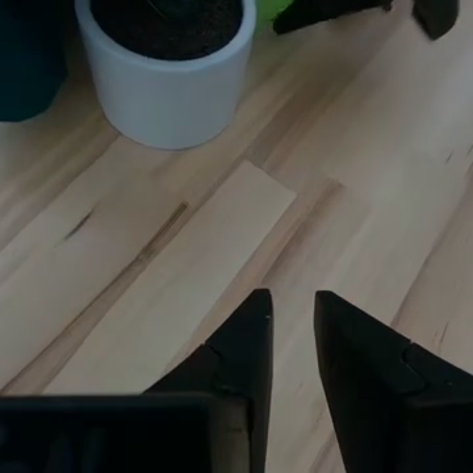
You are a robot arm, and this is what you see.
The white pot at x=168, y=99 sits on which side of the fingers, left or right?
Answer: Left.
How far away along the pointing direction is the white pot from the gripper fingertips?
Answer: Around 14.3cm.
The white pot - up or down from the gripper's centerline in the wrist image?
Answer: Up.
